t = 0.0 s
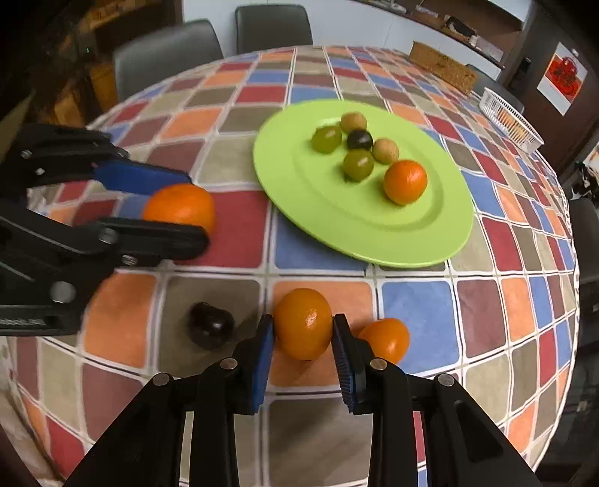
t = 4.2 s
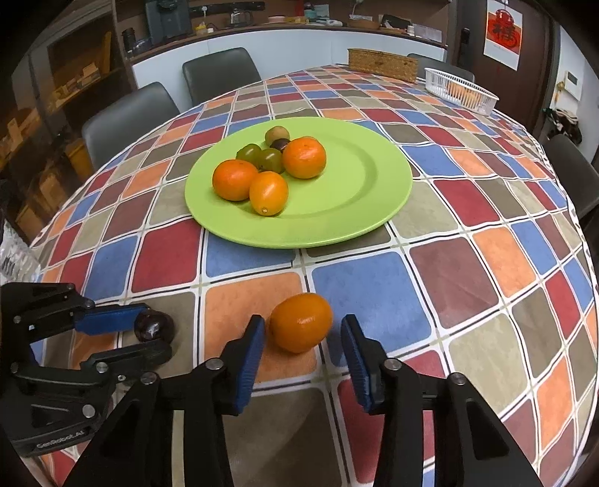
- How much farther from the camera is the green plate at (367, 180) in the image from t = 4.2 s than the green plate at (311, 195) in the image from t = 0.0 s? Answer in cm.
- 3.1 cm
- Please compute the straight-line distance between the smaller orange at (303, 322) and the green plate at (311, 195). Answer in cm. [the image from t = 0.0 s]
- 10.0 cm
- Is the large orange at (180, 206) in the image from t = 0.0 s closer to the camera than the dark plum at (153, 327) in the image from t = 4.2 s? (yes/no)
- yes
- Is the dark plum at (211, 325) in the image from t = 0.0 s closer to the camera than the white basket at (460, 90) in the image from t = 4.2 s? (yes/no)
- yes
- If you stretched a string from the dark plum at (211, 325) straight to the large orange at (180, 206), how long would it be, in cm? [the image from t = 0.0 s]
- 6.5 cm
